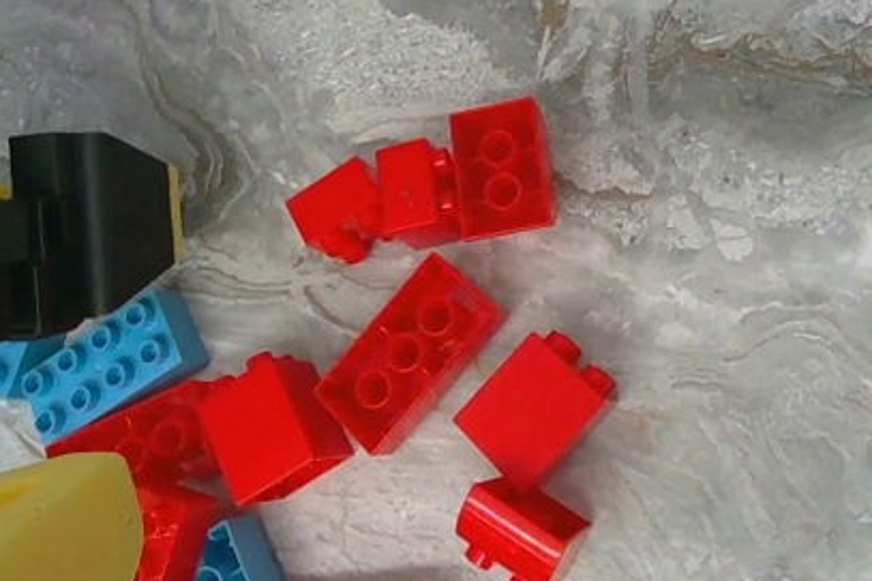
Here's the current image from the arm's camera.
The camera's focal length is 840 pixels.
Operator: Horizontal alignment with the red legos requires moving which way, left or right? Reply in plain English.
Robot: The answer is left.
Operator: What's the range from the camera to the red legos? Roughly is fine. Reply in plain English.
Robot: Maybe 11in.
